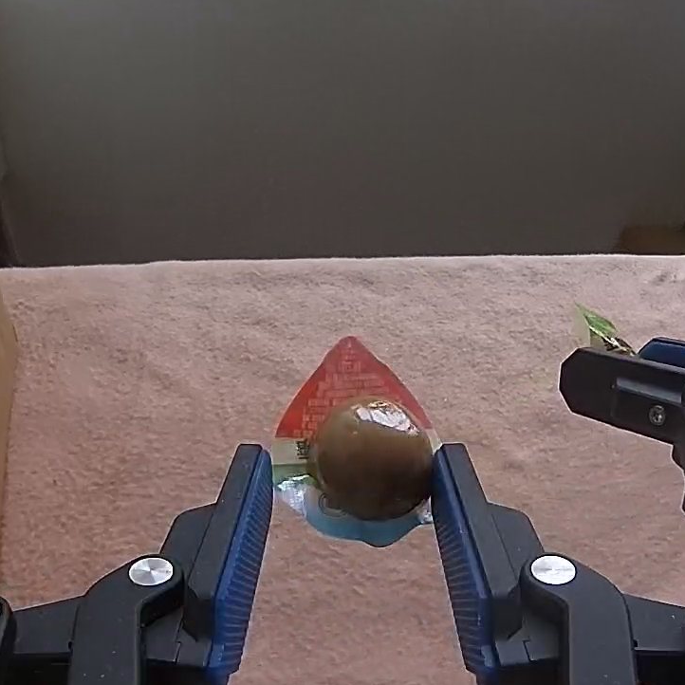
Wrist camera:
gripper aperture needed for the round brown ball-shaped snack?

Just about 0.025 m.

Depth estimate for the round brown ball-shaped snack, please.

That's 0.115 m.

